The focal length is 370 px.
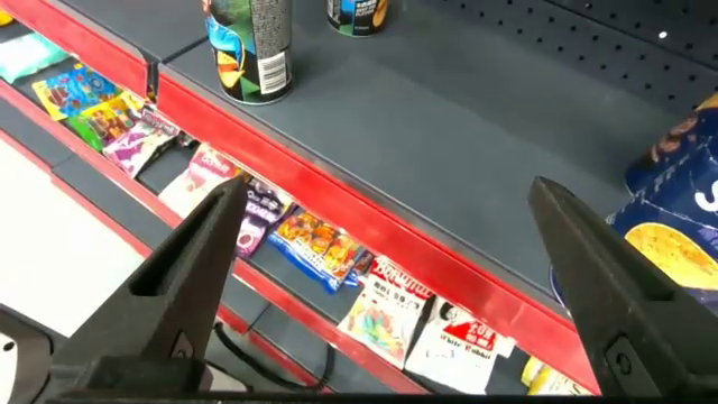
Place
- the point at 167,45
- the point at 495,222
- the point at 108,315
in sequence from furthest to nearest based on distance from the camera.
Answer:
the point at 167,45, the point at 495,222, the point at 108,315

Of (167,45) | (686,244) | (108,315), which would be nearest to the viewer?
(108,315)

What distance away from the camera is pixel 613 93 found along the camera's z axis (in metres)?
0.395

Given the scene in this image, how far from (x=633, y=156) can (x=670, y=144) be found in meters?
0.071

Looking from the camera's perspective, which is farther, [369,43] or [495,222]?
[369,43]

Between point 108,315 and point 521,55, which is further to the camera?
point 521,55

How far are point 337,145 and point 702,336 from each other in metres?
0.267

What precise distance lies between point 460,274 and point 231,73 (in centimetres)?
24.0

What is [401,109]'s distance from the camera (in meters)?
0.344

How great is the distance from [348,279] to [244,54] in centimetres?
47.2

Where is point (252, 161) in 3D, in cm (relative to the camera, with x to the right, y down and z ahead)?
(-9.2, -3.6, 32.5)

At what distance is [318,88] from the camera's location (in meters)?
0.349

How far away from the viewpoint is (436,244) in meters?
0.268

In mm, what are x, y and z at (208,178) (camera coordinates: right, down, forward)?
(-301, -46, 742)

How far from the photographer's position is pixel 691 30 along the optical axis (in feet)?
1.126

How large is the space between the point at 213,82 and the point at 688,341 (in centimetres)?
36.4

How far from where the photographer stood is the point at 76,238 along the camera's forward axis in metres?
1.228

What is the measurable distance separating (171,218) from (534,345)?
2.316 ft

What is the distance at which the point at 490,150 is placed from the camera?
0.327m

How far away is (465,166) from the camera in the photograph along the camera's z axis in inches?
12.31

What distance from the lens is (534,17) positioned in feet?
1.333

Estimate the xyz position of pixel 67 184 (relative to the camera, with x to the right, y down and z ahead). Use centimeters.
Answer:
(-92.4, -5.5, 116.4)

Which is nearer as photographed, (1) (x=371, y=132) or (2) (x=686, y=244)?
(2) (x=686, y=244)
